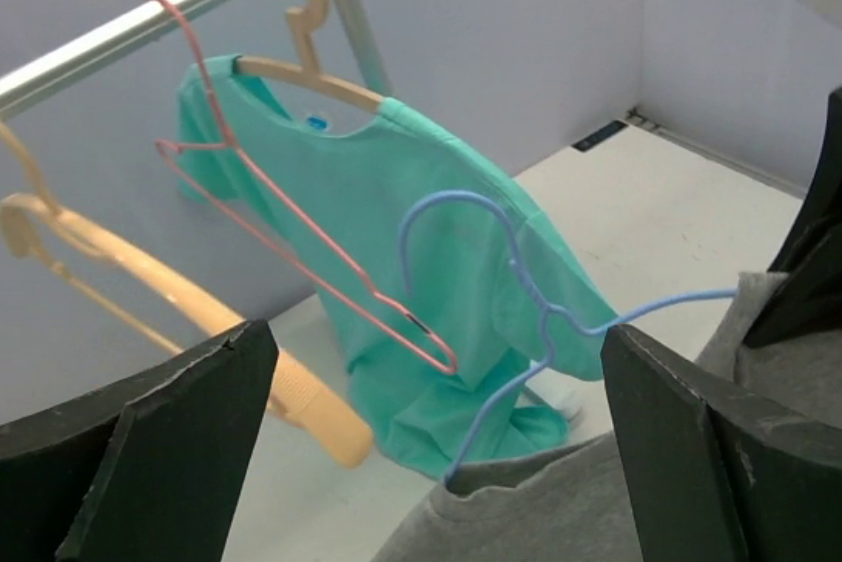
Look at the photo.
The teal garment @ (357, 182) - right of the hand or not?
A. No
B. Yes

A

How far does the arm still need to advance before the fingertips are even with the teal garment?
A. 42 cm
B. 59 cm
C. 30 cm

C

